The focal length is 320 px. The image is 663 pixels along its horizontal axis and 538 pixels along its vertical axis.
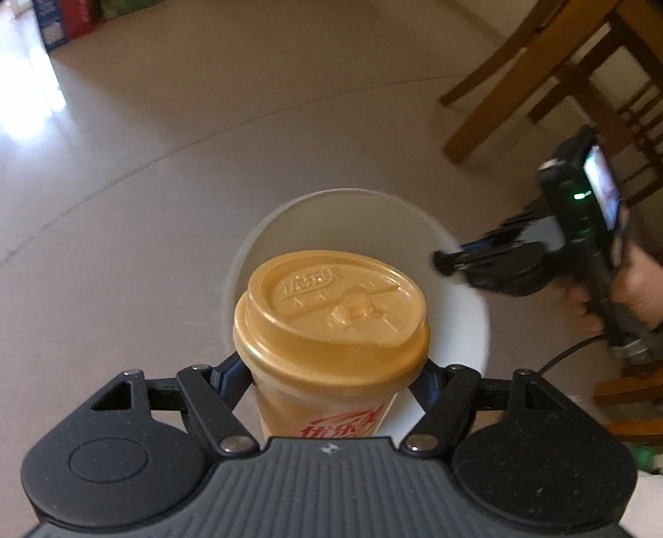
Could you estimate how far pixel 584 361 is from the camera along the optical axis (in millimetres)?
557

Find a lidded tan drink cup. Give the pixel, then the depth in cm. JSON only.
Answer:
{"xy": [333, 305], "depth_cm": 10.5}

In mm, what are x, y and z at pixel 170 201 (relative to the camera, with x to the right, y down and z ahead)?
(-287, -123, 493)

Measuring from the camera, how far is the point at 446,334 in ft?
1.025

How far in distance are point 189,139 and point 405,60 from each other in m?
0.727

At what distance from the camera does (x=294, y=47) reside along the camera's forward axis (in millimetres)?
713

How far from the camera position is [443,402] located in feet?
0.250

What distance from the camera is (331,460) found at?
5.5 centimetres

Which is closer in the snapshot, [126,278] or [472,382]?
[472,382]

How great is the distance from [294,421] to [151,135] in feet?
2.108

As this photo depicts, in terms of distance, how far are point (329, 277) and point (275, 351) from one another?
0.035 m

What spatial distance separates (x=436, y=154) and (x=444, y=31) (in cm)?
92.1

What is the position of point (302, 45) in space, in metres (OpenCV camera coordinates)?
(-0.086, -0.649, 0.724)

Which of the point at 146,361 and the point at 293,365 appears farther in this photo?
the point at 146,361

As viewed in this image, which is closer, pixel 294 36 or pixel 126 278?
pixel 126 278

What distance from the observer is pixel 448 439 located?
2.36 inches

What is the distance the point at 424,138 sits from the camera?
70.2cm

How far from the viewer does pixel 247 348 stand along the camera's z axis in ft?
0.320
